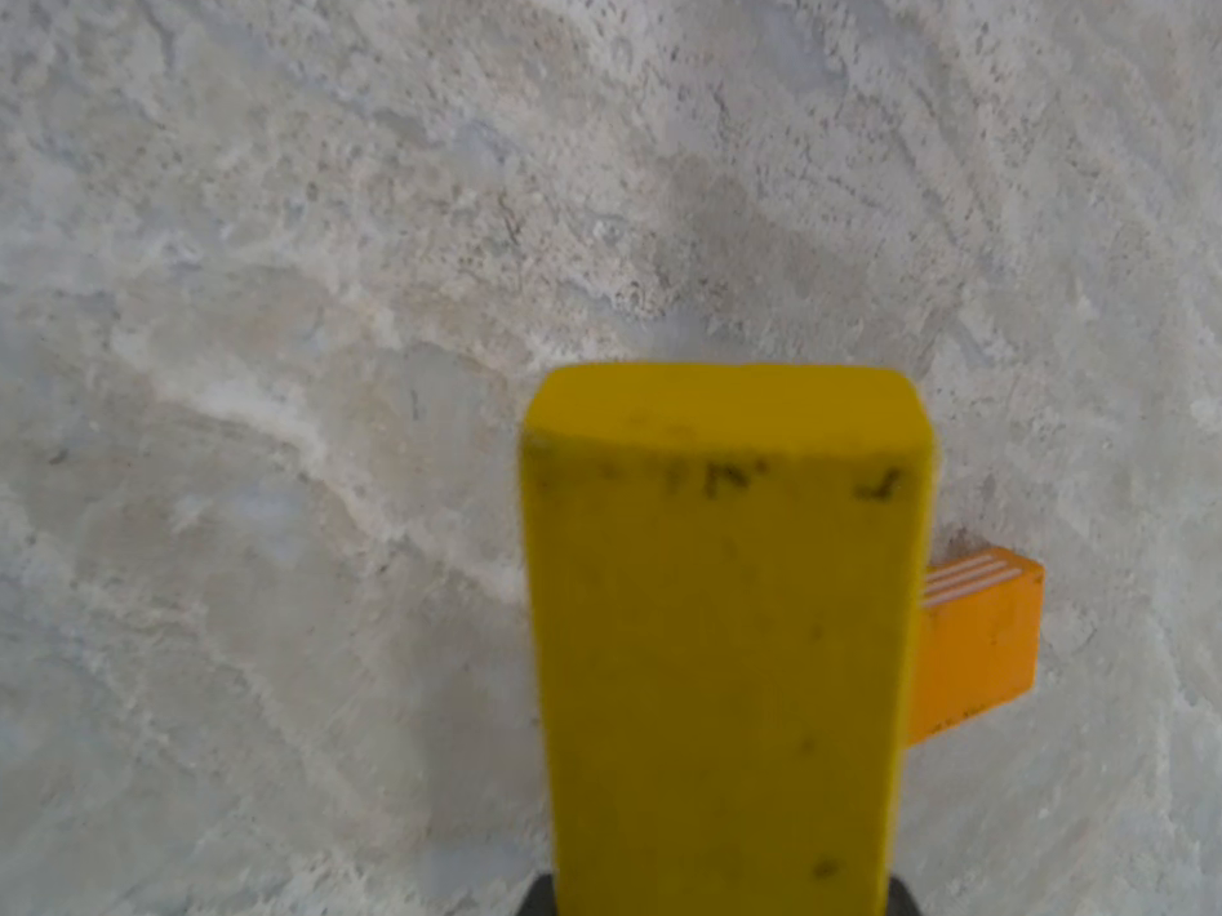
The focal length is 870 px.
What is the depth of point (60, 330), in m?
0.098
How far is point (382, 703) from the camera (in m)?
0.128
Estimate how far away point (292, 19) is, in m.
0.103
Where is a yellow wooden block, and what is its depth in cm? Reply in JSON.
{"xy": [725, 490], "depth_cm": 6.0}
